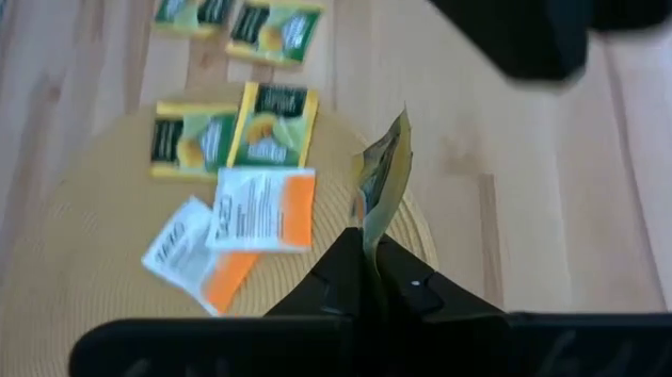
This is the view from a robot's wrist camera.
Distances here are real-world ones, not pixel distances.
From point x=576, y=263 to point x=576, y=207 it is 4.0 centimeters.
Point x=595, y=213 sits 24.2 centimeters from the camera.
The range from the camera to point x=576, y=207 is 24.5 centimeters.
